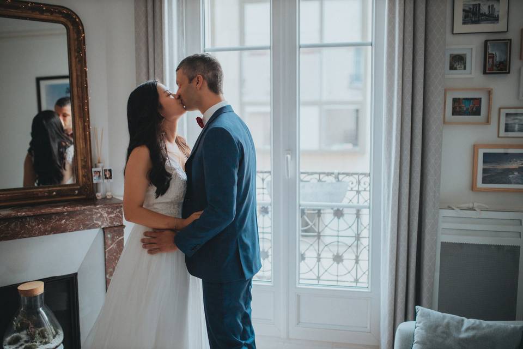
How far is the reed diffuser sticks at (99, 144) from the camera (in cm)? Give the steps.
Opposite edges: (99, 128), (99, 164)
Physical size ≈ 23.9 cm
Size in the image = 164 - 128 = 36 px
Focal length ≈ 390 px
Depth = focal length * physical size / size in the image = 390 * 23.9 / 36 = 258.9 cm
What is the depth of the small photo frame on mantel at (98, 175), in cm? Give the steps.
Opposite edges: (97, 167), (97, 183)
Physical size ≈ 10.5 cm
Size in the image = 183 - 167 = 16 px
Depth = focal length * physical size / size in the image = 390 * 10.5 / 16 = 255.9 cm
